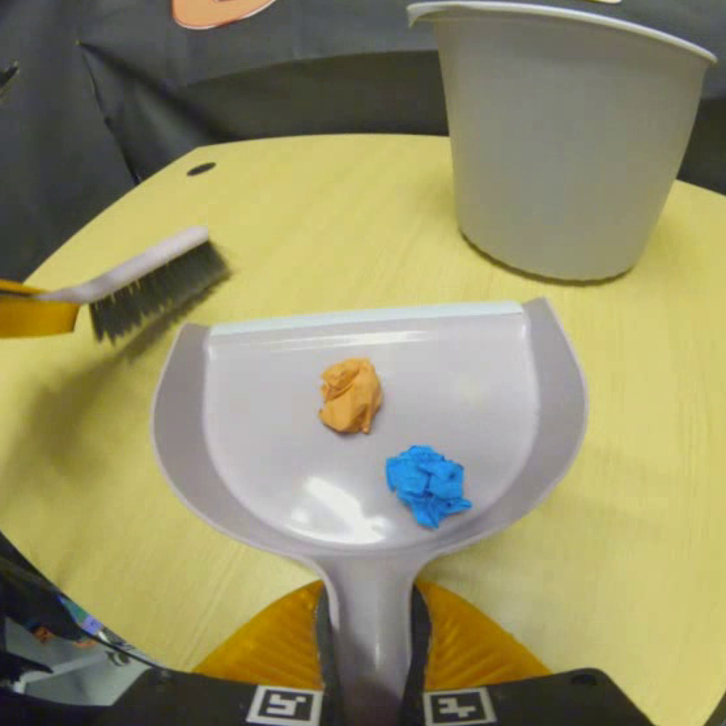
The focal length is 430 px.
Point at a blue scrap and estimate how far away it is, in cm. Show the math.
Location: (424, 478)
Opposite edges: (402, 499), (461, 465)
Size in the image = sqrt((461 - 402)**2 + (499 - 465)**2) = 68 px
True size ~ 2.8 cm
Depth = focal length * true size / size in the image = 430 * 2.8 / 68 = 17.7 cm
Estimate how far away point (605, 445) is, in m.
0.226
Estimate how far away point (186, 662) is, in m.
0.190
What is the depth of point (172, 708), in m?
0.062
